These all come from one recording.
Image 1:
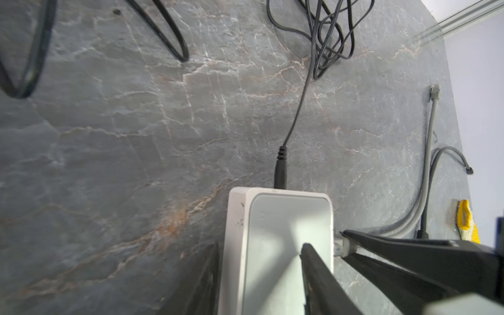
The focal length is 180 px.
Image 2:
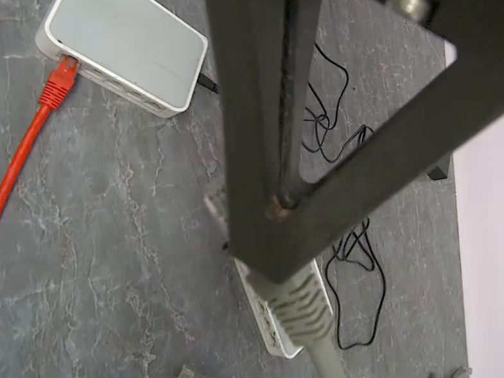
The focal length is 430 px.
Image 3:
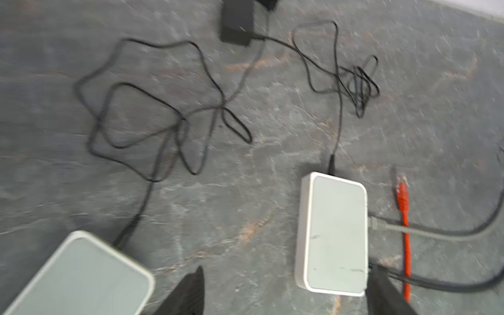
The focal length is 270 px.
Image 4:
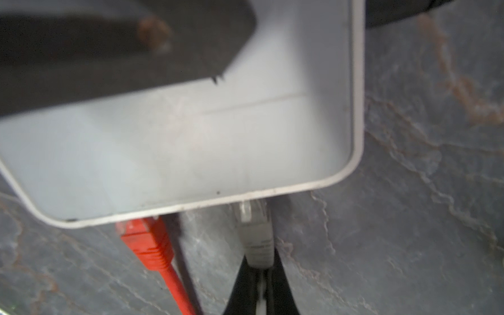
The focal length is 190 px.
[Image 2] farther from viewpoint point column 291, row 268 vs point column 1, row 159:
Point column 1, row 159
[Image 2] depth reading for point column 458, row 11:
5.2 cm
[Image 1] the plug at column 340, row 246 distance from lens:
13.8 cm
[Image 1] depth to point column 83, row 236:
7.3 cm
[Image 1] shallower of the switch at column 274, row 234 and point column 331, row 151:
The switch at column 274, row 234
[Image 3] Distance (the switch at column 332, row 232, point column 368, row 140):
13.4 cm
